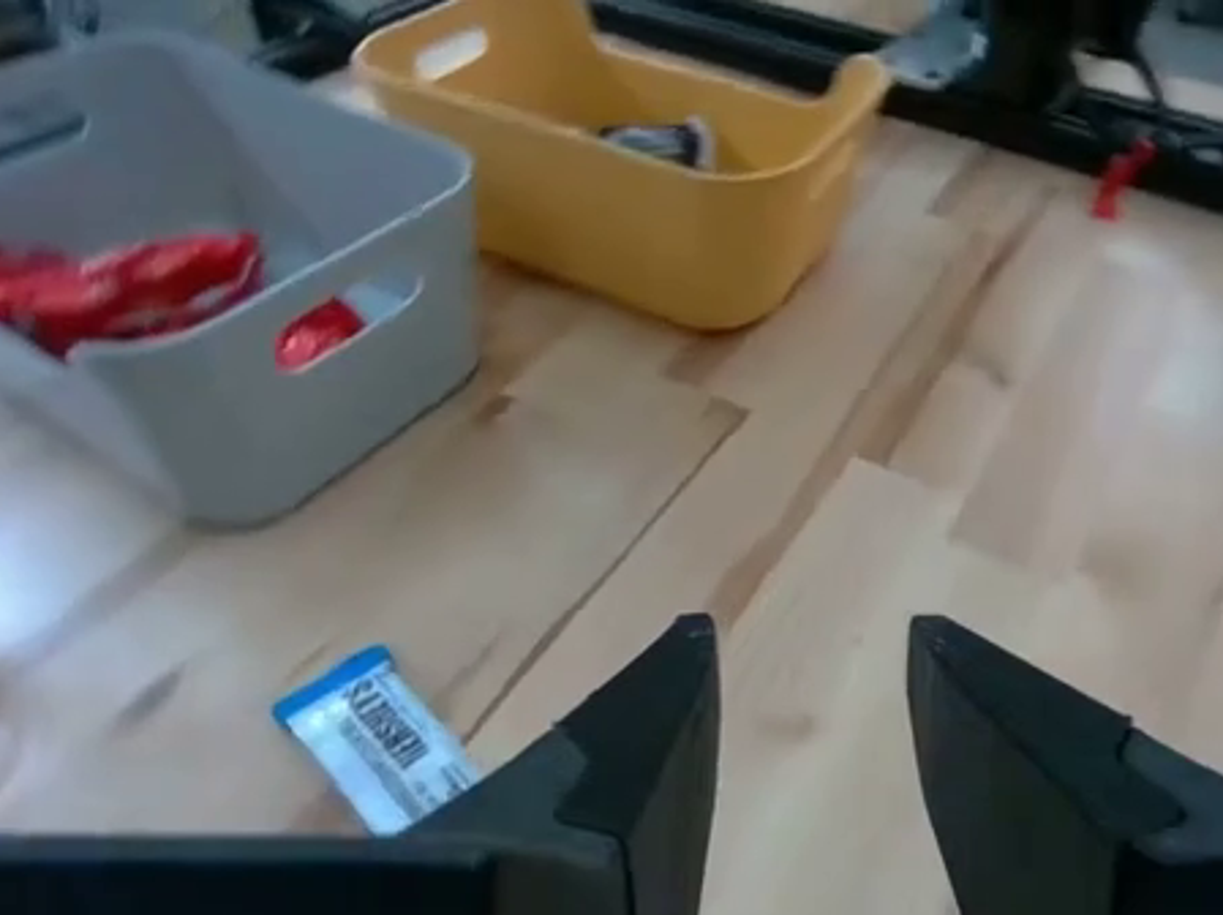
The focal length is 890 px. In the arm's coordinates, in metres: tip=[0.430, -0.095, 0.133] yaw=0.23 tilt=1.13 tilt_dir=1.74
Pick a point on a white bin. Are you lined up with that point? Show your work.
White bin: at (118, 140)
Where the gripper would land if lowered vertically: below the picture
Gap right in the picture ≈ -0.257 m
Gap up in the picture ≈ 0.296 m
Picture right, in the arm's axes = (cos(yaw), sin(yaw)) = (cos(0.23), sin(0.23)) = (0.974, 0.228)
Picture up, in the arm's axes = (-sin(yaw), cos(yaw)) = (-0.228, 0.974)
Move = gap right × picture right + gap up × picture up = -0.257 × (0.974, 0.228) + 0.296 × (-0.228, 0.974) = (-0.318, 0.230) m
Target = tip + move = (0.430, -0.095) + (-0.318, 0.230) = (0.112, 0.135) m
Length of the move = √((-0.318)² + 0.230²) = 0.392 m
Lined up (within 0.02 m)? 0.392 ≥ 0.02, so no
